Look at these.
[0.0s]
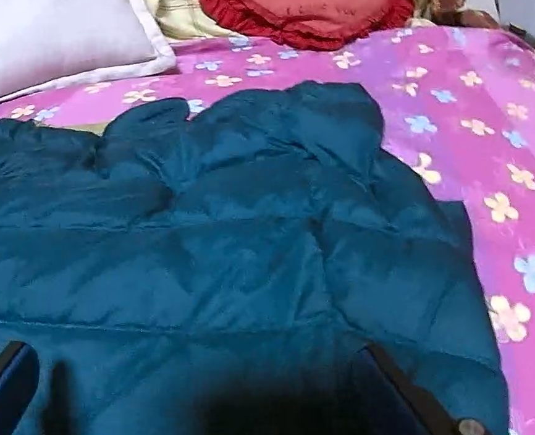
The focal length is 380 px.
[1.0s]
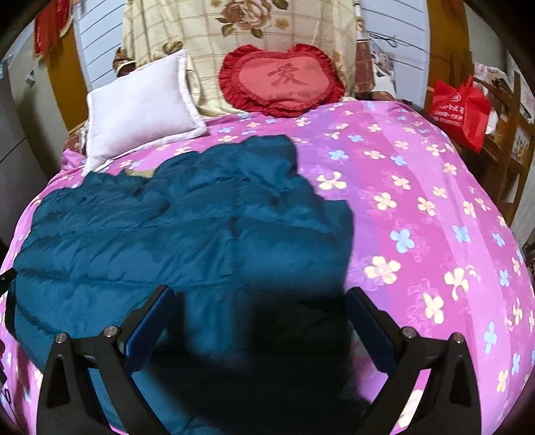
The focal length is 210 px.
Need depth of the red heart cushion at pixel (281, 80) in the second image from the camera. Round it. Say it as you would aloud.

fifty-six centimetres

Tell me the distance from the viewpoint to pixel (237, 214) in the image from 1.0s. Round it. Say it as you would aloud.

seventeen centimetres

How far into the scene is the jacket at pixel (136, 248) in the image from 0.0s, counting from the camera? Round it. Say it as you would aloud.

fifteen centimetres

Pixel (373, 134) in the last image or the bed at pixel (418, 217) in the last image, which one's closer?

the bed at pixel (418, 217) in the last image

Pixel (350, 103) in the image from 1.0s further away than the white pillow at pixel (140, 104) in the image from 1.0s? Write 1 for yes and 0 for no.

1

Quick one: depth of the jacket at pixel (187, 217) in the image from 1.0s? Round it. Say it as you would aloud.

seventeen centimetres

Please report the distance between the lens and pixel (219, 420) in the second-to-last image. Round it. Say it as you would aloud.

ten centimetres

